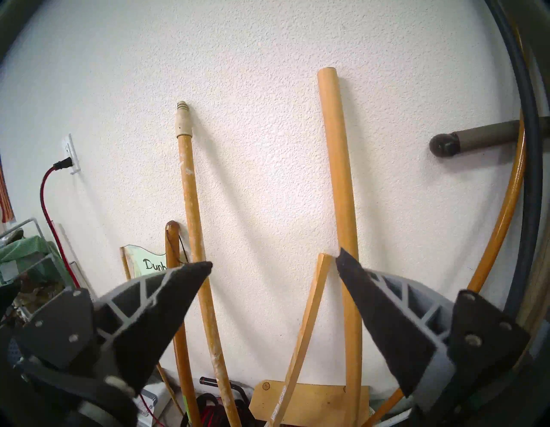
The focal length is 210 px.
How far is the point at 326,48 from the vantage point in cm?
29.9

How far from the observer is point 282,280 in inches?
18.82

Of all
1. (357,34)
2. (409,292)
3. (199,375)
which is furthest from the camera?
(199,375)

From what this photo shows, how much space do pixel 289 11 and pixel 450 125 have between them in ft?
1.041

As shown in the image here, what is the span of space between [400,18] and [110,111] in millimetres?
622

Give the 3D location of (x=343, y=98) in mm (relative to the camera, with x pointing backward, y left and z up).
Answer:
(-320, -115, 177)

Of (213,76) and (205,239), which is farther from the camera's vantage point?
(205,239)

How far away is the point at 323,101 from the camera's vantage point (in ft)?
0.989

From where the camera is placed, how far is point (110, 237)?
60.4cm

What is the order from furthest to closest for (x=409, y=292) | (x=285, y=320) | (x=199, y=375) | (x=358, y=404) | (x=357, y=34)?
1. (x=199, y=375)
2. (x=285, y=320)
3. (x=358, y=404)
4. (x=357, y=34)
5. (x=409, y=292)

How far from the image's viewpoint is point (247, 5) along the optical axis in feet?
0.978

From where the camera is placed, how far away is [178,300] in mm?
86

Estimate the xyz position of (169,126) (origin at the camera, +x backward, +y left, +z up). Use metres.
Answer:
(-0.415, 0.213, 0.172)

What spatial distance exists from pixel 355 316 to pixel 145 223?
53.6 centimetres

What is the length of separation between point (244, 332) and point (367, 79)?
2.177 feet

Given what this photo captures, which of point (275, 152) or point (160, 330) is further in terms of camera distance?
point (275, 152)

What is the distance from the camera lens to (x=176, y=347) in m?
0.437

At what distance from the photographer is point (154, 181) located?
0.476 m

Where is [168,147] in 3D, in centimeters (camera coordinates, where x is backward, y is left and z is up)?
(-43.4, 22.2, 13.3)

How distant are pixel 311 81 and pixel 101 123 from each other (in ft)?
1.692

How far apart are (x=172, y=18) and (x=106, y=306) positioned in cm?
50.4

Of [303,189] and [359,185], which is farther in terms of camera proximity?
[303,189]

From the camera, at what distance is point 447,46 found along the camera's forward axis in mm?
244
